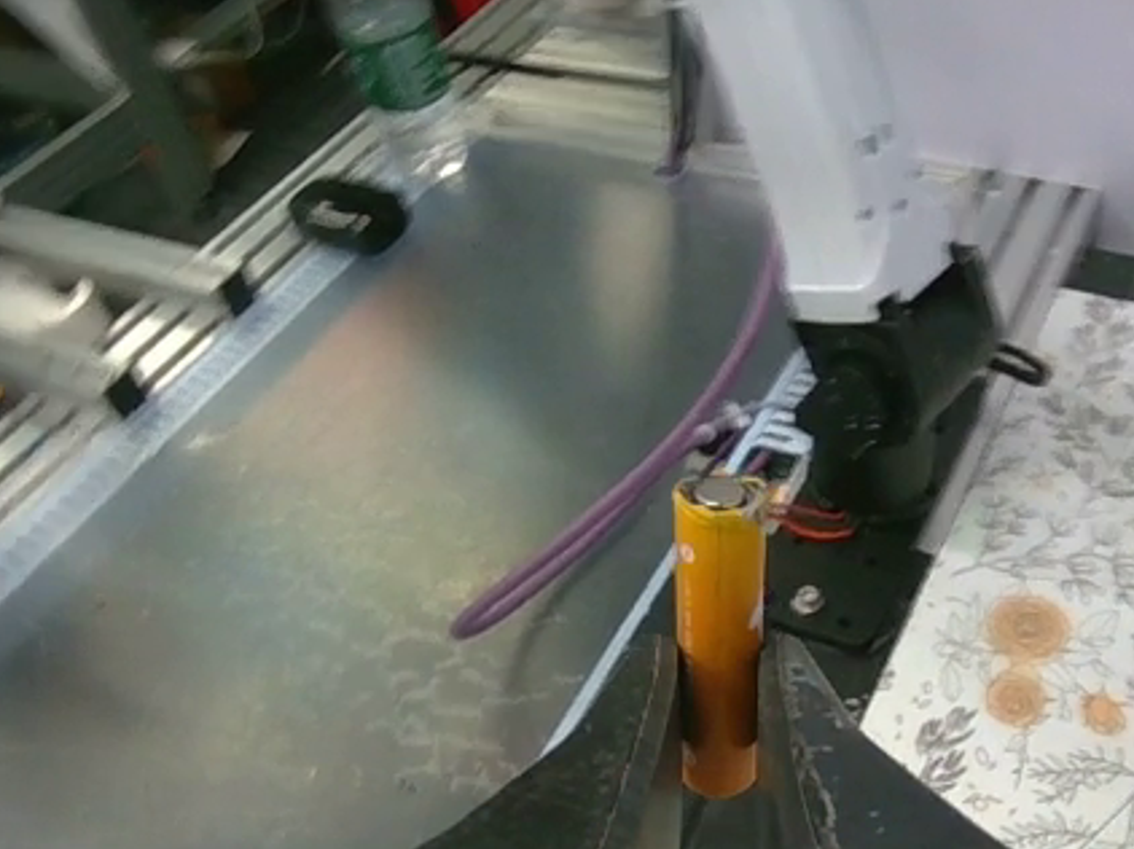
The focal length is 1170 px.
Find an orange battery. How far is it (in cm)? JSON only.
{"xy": [718, 501], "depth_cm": 13.0}
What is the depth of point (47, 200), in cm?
210.1
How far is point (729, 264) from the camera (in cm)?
77.6
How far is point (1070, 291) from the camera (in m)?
0.723
